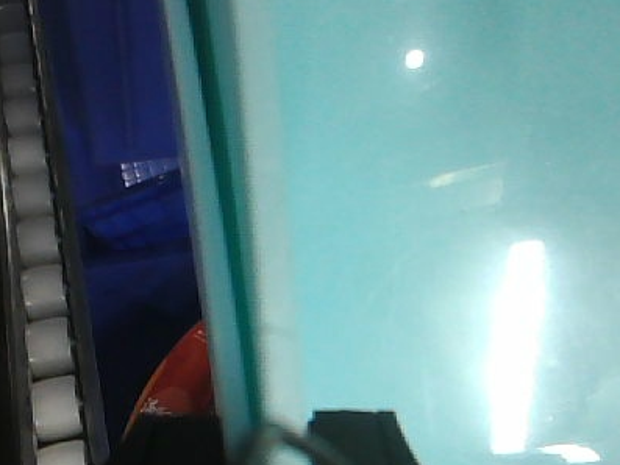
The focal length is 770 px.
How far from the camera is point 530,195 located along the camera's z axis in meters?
0.204

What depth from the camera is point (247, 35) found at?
10.6 cm

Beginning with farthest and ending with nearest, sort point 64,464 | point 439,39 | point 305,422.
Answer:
point 64,464
point 439,39
point 305,422

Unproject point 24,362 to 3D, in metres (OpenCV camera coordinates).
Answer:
(-0.149, 0.068, 0.392)

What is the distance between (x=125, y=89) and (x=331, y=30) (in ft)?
1.429

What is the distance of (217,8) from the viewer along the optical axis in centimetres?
10.7

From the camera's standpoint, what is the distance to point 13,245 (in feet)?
1.420

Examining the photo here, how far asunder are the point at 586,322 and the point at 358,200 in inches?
2.69

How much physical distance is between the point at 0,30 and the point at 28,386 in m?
0.264

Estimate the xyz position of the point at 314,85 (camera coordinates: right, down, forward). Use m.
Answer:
(0.001, -0.037, 0.193)

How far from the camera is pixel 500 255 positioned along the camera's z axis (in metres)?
0.204

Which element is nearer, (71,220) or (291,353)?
(291,353)

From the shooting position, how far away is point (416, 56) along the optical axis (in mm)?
195

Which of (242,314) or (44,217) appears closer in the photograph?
(242,314)

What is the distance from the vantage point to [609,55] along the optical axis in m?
0.205

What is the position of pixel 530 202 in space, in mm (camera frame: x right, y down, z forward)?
(56, -8, 204)

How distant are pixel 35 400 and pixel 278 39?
268mm

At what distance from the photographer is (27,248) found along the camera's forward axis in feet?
1.423

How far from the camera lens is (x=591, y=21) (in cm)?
20.4

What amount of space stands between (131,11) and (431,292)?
0.393 m

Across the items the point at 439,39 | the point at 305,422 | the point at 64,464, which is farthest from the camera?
the point at 64,464

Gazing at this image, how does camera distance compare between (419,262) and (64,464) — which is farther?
(64,464)

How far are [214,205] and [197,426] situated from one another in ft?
0.103
